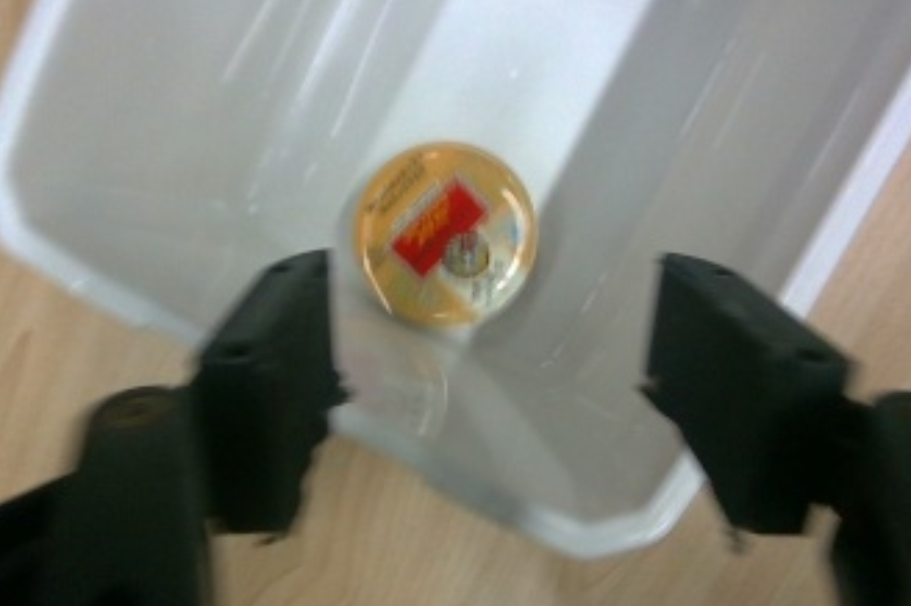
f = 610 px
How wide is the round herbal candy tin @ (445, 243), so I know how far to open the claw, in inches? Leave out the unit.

2.6

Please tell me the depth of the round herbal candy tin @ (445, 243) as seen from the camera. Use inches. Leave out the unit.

8.9

